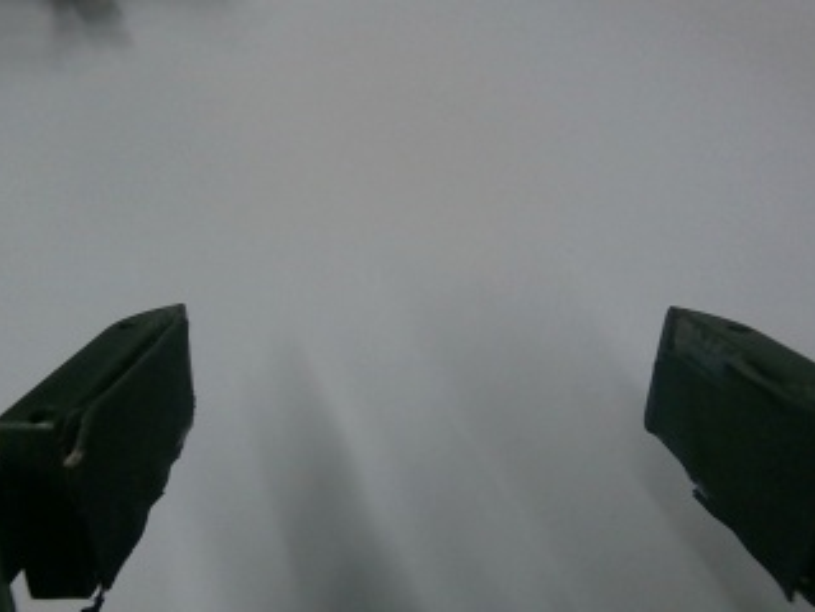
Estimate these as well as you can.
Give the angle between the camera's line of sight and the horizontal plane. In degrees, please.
52 degrees
